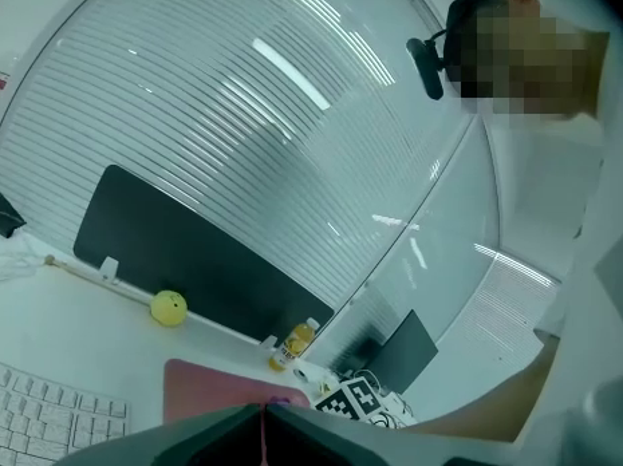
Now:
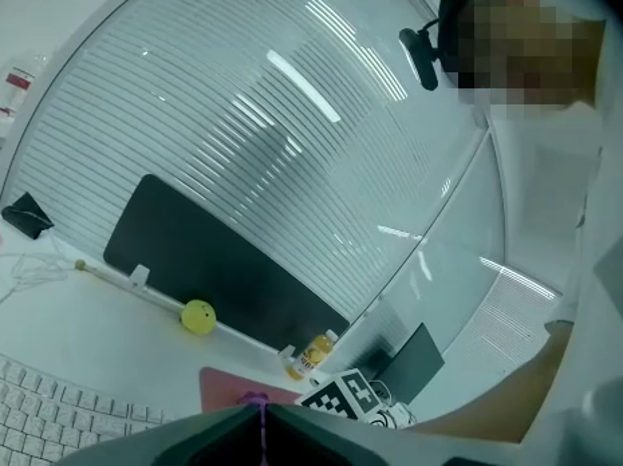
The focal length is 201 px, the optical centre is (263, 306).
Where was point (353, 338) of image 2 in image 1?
[339, 326]
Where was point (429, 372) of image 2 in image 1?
[422, 361]
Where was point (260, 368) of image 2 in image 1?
[238, 360]
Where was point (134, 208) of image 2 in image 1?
[100, 200]
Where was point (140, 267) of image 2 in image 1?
[108, 259]
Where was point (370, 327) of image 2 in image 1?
[357, 315]
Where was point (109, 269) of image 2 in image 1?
[79, 263]
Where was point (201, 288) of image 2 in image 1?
[172, 279]
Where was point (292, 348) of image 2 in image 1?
[274, 339]
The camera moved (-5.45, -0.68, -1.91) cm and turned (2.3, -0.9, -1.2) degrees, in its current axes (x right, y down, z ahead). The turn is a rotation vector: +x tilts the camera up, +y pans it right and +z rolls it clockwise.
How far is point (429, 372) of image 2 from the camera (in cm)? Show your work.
Same point in image 1: (422, 361)
Lens distortion: too large to triangulate
Depth ≈ 95.8 cm
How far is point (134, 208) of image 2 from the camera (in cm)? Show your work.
Same point in image 1: (100, 200)
Lens distortion: too large to triangulate
Depth ≈ 37.4 cm
